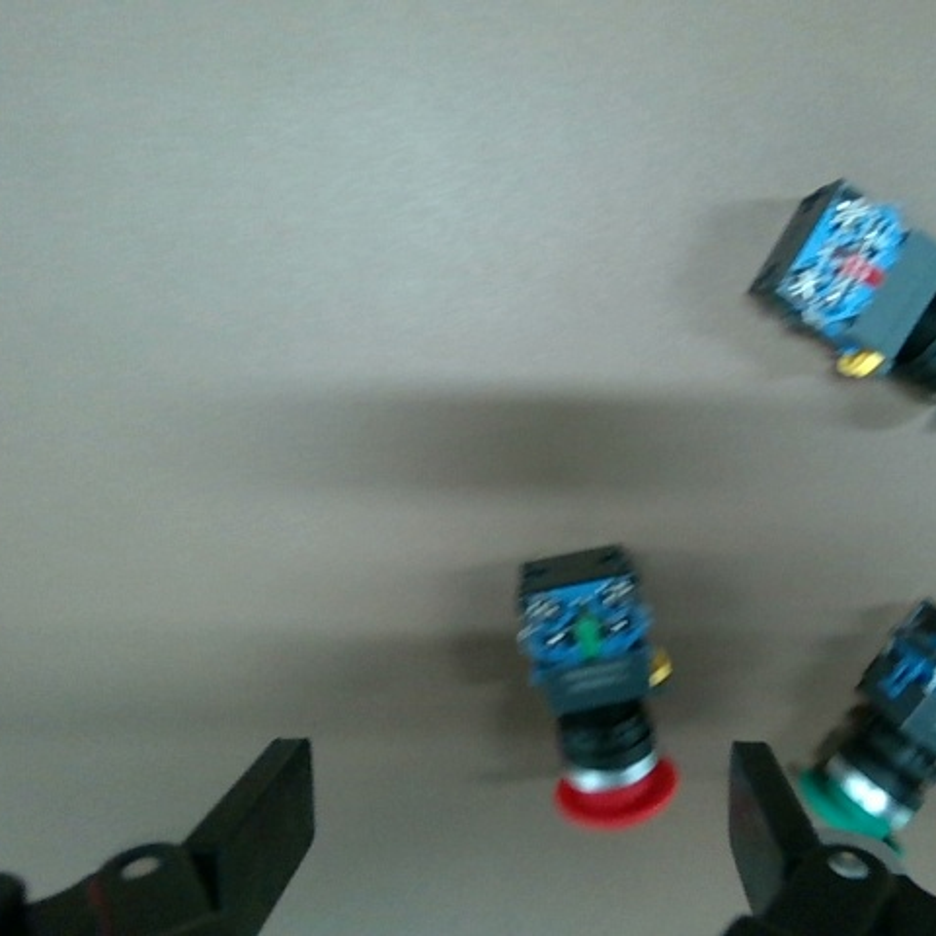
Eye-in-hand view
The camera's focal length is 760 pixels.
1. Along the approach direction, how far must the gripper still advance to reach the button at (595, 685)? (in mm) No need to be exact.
about 52 mm
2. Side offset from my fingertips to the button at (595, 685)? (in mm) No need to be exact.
18 mm to the right
